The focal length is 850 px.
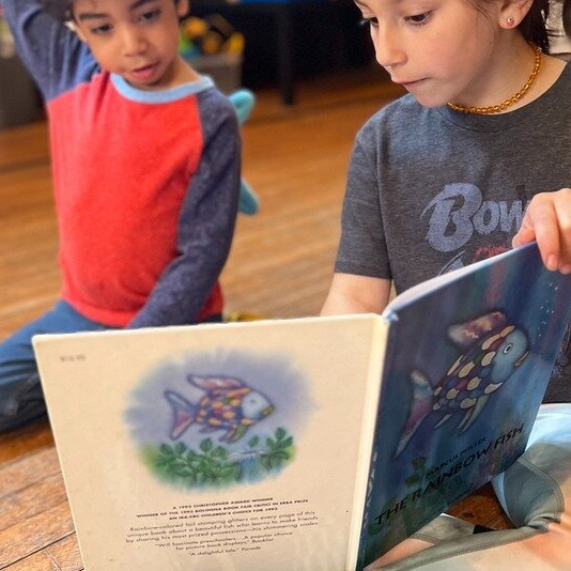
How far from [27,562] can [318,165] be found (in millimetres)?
1754

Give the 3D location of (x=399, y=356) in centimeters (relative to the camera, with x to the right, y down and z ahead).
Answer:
(8, 5, 58)

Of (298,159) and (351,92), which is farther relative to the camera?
(351,92)

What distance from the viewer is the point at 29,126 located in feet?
10.9

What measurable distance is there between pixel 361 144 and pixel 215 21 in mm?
3054

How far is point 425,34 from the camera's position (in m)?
0.74

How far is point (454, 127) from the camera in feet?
2.74

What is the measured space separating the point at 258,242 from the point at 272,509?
1185 mm

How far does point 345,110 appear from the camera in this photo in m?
3.37

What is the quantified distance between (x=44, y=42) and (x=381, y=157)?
61 centimetres

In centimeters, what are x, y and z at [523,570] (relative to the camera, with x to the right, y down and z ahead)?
(19, 23, 68)

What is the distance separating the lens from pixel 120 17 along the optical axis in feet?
3.40

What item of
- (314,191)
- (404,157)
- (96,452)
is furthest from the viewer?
(314,191)

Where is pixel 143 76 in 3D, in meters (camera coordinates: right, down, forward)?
(-0.18, -0.27, 1.07)

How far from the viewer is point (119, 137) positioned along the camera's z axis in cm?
111

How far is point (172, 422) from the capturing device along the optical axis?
0.61m

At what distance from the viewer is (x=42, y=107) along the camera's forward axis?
348 cm

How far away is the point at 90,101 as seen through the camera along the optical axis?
115 centimetres

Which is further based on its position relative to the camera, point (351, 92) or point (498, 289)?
point (351, 92)

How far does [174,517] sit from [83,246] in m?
0.58

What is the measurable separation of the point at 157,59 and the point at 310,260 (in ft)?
2.26

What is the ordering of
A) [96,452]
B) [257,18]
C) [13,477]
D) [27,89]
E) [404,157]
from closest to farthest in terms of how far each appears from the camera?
[96,452] < [404,157] < [13,477] < [27,89] < [257,18]

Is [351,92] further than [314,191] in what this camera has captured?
Yes
